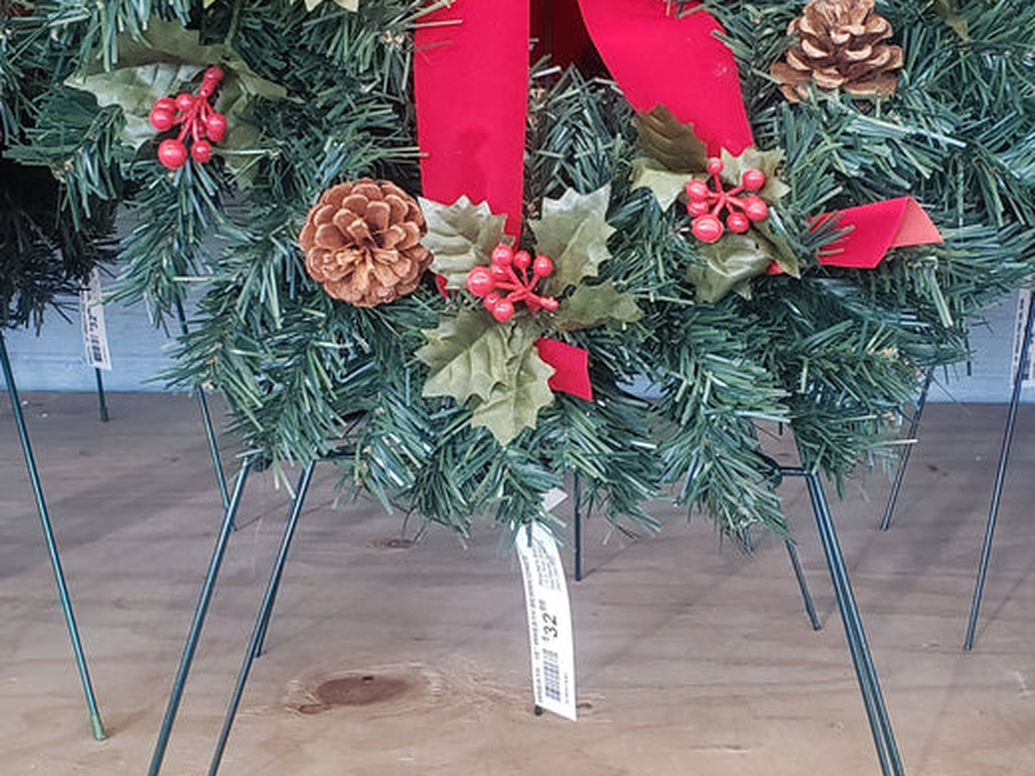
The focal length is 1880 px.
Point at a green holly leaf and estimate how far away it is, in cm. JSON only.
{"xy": [488, 371], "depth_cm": 94.0}
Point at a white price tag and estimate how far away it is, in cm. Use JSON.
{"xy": [548, 621], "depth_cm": 107.4}
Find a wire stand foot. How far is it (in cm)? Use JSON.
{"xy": [158, 751], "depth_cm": 104.7}
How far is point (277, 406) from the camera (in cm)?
98.2
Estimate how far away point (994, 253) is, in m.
0.981
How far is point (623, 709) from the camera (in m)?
1.310
